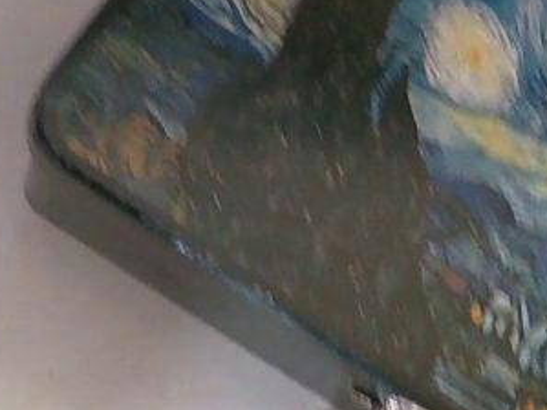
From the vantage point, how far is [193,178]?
16.5cm

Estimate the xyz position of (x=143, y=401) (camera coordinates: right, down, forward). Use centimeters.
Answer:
(-4.3, 6.4, 23.6)

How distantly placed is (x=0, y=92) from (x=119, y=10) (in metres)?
0.09

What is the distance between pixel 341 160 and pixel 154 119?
0.05 metres

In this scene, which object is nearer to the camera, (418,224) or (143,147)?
(143,147)

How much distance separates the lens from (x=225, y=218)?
16.7 centimetres

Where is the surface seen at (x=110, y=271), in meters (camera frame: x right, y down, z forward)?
(-0.054, 0.022, 0.238)

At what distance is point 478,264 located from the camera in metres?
0.19

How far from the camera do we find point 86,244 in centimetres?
23.0

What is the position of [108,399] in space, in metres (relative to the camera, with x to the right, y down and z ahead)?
(-0.053, 0.062, 0.232)

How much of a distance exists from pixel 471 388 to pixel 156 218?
8.9cm

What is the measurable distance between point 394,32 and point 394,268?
63mm

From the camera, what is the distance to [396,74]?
190 millimetres

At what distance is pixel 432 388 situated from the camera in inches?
7.06

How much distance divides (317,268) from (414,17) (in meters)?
0.07

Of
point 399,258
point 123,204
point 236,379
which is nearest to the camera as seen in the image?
point 123,204

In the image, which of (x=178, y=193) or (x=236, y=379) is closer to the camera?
(x=178, y=193)

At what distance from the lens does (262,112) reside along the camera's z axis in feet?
0.57

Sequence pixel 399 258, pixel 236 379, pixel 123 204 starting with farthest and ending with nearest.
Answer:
1. pixel 236 379
2. pixel 399 258
3. pixel 123 204

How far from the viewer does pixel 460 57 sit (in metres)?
0.20

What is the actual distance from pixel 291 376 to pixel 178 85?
0.12 metres

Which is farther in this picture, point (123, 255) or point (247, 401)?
point (247, 401)

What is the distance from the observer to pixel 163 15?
169 millimetres
